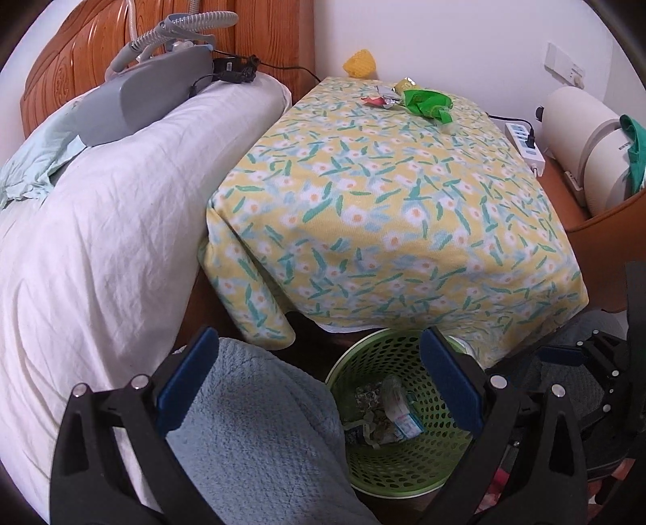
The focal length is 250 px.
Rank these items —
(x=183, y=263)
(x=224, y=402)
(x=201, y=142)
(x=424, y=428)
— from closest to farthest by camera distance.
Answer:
(x=224, y=402) → (x=183, y=263) → (x=201, y=142) → (x=424, y=428)

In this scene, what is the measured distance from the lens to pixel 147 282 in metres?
0.155

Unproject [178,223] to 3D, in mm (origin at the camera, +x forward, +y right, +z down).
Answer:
(187, -120, -35)

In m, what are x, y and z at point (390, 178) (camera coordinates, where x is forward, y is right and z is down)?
(0.218, 0.067, -0.080)

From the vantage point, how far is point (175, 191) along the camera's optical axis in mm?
188

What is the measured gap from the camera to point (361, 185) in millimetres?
210

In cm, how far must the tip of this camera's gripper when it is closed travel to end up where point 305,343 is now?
26.4

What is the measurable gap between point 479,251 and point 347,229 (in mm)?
118

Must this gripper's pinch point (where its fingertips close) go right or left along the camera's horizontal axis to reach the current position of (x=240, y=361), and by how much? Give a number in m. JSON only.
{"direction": "left", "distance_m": 0.056}

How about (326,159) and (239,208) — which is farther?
(326,159)

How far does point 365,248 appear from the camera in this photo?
0.208 m

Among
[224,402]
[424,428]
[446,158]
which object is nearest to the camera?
[224,402]

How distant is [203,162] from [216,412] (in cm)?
22.0

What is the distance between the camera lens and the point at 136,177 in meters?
0.166

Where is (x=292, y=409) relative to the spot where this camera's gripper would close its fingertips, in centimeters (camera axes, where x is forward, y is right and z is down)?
(3.0, -1.9, 7.2)

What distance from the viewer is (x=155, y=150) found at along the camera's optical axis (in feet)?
0.607

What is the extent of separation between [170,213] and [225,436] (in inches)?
6.87

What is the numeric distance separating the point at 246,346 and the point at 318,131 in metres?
0.254

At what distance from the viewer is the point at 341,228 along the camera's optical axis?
202 millimetres

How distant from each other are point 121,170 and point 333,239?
208 mm

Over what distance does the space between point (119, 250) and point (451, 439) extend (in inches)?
20.13

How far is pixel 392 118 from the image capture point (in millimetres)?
318

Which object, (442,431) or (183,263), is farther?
(442,431)

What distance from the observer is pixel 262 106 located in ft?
1.042

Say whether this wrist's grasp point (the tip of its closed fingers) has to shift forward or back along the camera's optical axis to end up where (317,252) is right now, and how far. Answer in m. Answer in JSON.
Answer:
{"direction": "forward", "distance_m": 0.096}

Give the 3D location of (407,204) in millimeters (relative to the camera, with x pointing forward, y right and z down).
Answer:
(195, 74, -49)

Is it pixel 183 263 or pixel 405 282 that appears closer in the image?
pixel 183 263
